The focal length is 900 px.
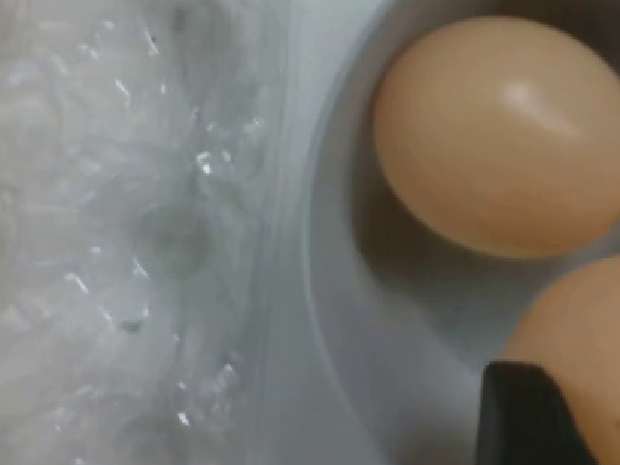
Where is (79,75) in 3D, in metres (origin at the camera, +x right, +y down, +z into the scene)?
(-0.053, -0.036, 0.214)

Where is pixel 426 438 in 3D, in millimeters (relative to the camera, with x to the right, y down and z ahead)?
(23, 41, 179)

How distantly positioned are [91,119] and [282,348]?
0.07m

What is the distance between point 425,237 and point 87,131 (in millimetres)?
83

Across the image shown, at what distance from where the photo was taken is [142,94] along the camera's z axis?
0.701 feet

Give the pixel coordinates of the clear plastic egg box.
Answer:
(63, 249)

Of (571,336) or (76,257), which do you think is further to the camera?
(76,257)

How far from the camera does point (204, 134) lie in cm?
21.4

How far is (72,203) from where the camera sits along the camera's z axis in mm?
218

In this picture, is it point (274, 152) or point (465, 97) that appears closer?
point (465, 97)

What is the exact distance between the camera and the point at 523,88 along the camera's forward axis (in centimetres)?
16.0

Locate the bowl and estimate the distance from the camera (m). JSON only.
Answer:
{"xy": [333, 249], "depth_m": 0.178}

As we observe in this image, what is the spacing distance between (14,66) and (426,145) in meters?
0.10

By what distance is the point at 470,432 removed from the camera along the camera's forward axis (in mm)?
186

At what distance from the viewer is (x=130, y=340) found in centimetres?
22.1

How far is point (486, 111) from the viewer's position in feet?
0.53

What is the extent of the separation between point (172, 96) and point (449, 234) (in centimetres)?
7.8

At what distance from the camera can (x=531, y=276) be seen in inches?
7.94
